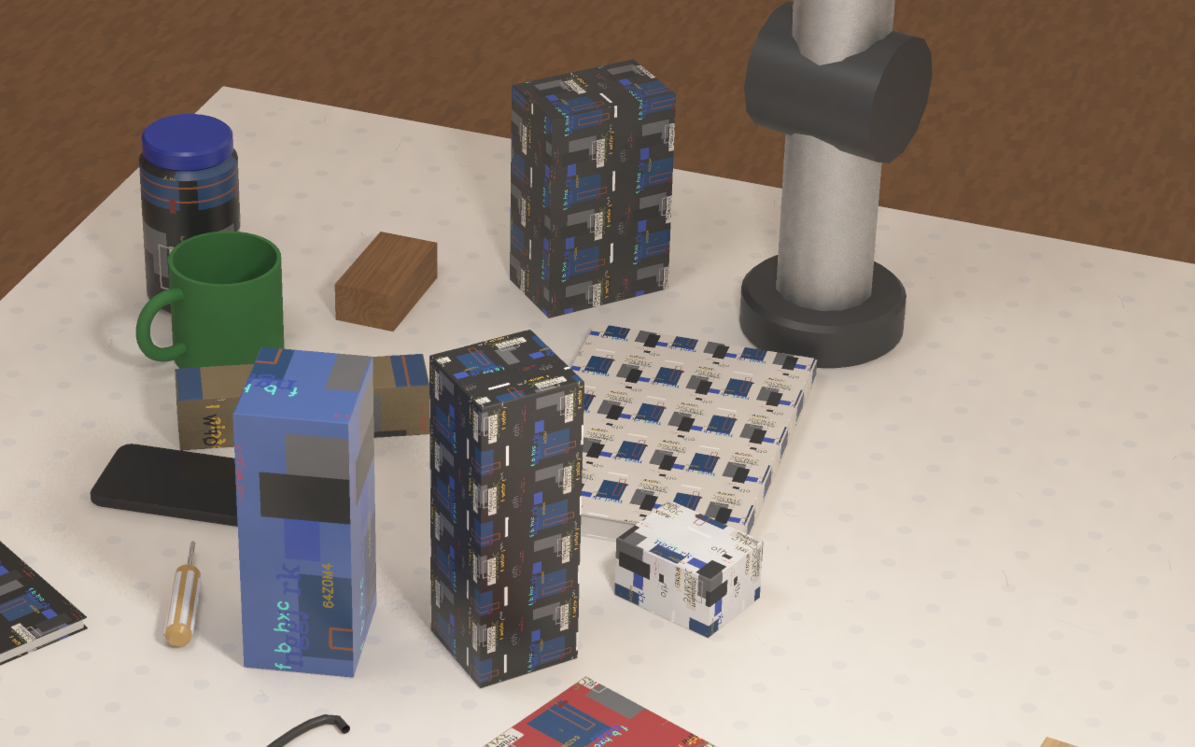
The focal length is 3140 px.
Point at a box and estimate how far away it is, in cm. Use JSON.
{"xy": [306, 511], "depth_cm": 184.8}
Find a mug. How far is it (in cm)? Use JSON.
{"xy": [218, 302], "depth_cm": 216.3}
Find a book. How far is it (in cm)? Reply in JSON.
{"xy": [682, 427], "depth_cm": 212.8}
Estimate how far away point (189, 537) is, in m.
2.03
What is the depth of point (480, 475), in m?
1.82
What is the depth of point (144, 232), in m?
2.26
